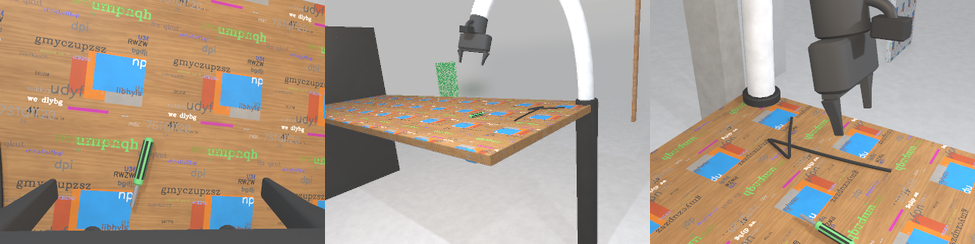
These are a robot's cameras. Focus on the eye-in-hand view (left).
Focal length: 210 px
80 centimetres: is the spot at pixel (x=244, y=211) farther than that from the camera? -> No
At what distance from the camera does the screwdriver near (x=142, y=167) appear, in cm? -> Roughly 30.0 centimetres from the viewpoint.
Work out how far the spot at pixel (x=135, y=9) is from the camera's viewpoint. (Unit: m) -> Roughly 0.320 metres from the viewpoint.
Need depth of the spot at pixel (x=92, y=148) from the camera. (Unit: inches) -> Close to 11.9 inches.
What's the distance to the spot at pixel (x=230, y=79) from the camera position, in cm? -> Its depth is about 34.5 centimetres.
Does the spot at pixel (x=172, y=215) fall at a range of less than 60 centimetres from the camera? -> Yes
